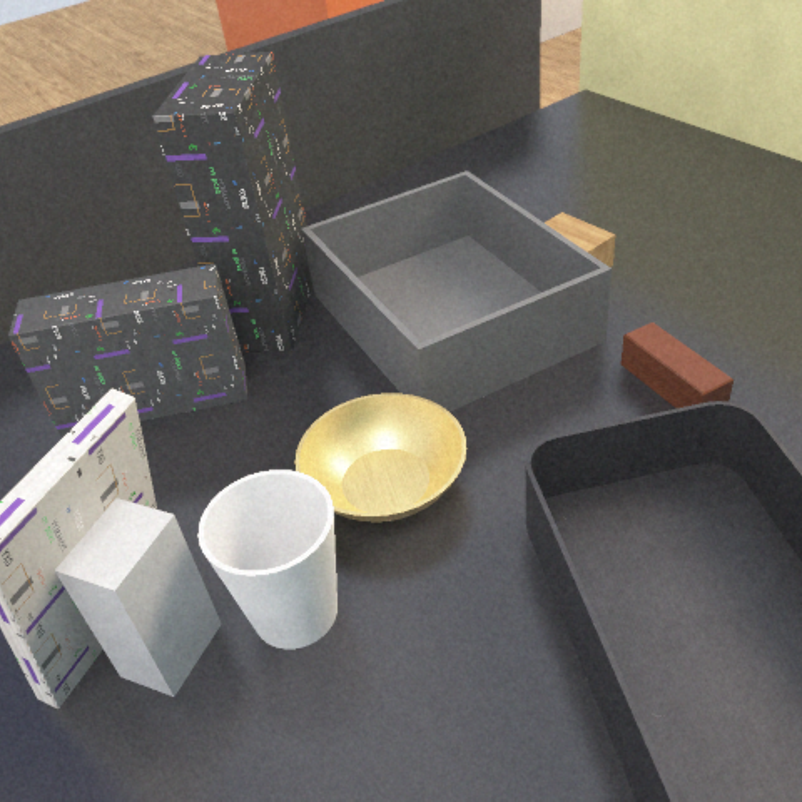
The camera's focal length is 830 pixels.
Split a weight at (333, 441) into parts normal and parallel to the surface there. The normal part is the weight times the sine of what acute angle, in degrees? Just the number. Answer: 38
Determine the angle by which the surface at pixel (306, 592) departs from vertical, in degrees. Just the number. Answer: 7
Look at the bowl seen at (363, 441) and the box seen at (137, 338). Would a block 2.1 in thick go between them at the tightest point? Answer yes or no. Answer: yes
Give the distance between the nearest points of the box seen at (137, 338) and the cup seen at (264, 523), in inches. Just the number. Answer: 7.2
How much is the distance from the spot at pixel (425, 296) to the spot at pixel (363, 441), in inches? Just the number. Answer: 7.9
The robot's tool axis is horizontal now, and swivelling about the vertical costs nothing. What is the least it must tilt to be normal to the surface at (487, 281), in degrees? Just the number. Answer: 90
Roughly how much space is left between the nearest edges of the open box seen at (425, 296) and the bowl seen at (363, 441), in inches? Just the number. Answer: 0.4
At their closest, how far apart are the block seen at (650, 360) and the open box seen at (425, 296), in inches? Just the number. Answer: 1.3
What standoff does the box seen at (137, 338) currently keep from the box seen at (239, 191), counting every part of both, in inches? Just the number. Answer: 0.7
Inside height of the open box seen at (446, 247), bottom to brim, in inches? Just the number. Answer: 2.7
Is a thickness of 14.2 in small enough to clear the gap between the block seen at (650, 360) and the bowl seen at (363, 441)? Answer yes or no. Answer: no
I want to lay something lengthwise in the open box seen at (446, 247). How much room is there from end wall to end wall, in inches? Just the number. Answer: 8.2
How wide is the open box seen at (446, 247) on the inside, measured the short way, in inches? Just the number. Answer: 6.6
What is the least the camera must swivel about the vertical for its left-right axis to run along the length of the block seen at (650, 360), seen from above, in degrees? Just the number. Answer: 62
